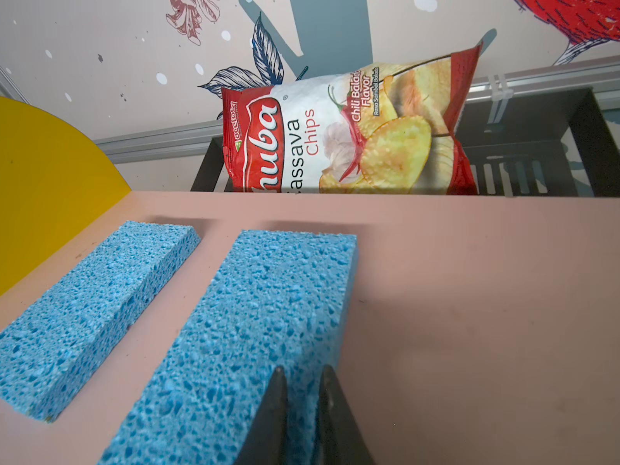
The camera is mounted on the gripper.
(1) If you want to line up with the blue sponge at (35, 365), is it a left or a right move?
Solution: left
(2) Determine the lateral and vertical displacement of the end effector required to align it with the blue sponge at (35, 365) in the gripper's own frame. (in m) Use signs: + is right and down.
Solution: -0.138, 0.033
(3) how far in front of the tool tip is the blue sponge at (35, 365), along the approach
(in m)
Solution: 0.031
